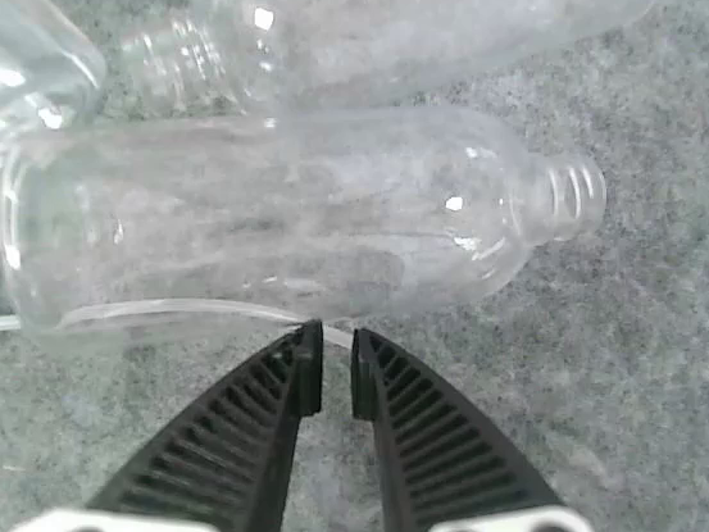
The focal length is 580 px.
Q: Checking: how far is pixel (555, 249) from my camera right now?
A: 5.8 inches
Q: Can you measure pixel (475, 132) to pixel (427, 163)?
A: 0.6 inches
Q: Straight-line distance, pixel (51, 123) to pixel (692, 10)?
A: 6.8 inches
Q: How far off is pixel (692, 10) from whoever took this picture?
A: 6.1 inches
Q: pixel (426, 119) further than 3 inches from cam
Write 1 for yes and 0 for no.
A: 1
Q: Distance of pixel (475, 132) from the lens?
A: 5.8 inches
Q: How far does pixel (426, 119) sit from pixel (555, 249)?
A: 1.9 inches
